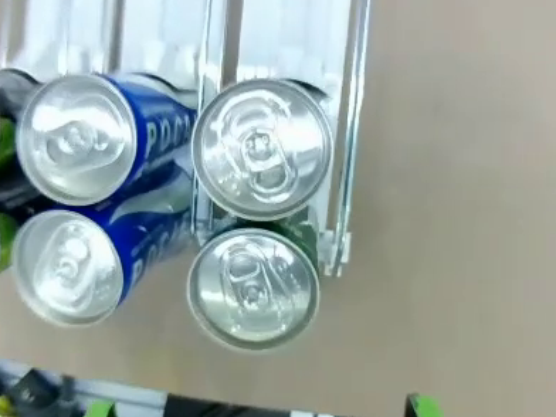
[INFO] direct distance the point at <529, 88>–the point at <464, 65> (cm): 4.7
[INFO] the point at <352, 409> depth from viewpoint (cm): 36.3
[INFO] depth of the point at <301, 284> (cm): 19.2
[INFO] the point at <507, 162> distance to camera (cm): 31.4
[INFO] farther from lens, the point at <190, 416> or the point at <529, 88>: point at <190, 416>
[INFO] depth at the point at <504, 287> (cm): 33.3
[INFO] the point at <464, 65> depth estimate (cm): 30.3
